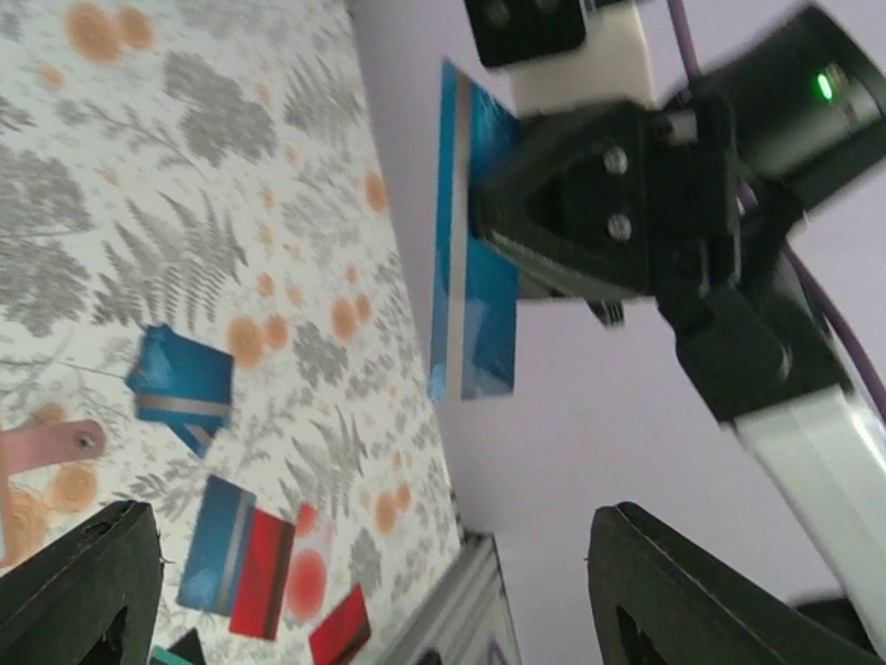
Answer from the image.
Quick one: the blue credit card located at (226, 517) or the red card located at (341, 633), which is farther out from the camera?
The red card, by depth.
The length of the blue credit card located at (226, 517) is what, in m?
Somewhere around 0.084 m.
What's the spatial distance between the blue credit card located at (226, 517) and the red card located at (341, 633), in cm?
Around 17.7 cm.
